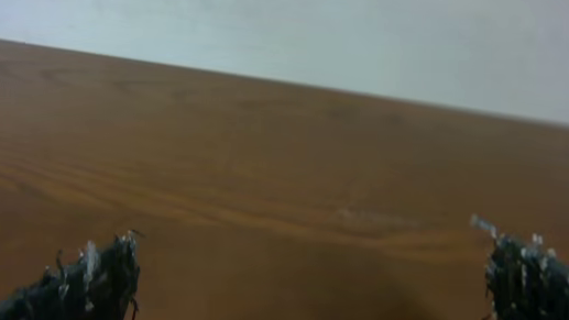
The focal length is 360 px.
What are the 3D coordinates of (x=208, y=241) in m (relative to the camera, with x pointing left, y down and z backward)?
(0.065, 0.070, -0.317)

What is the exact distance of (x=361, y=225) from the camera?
1.143ft

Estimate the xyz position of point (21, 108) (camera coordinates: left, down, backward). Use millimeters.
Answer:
(333, -66, -466)

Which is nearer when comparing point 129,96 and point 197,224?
point 197,224

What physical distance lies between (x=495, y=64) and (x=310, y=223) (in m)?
0.423

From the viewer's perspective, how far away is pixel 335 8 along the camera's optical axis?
1.755ft

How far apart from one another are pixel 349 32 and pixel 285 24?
10.2cm

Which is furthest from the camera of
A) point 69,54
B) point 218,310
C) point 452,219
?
point 69,54

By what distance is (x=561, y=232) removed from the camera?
36.4 centimetres

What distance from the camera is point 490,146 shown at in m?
0.502

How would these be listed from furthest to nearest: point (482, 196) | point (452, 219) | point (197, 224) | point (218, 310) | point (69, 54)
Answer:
point (69, 54) > point (482, 196) > point (452, 219) > point (197, 224) > point (218, 310)

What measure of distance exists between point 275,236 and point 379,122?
28.2cm

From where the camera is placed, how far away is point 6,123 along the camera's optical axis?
1.427 feet

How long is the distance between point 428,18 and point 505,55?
13.8 cm

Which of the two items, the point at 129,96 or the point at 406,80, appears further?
the point at 406,80

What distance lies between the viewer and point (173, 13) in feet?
1.911

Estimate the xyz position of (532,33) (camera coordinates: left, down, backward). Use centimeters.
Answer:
(-37.5, -19.1, -50.8)

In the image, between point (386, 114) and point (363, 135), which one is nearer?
point (363, 135)

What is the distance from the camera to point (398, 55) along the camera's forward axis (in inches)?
21.99

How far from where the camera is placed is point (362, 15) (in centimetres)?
53.5

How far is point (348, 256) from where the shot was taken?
31.6 centimetres

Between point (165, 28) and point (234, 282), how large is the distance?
47.2 cm

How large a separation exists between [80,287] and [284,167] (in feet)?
1.109
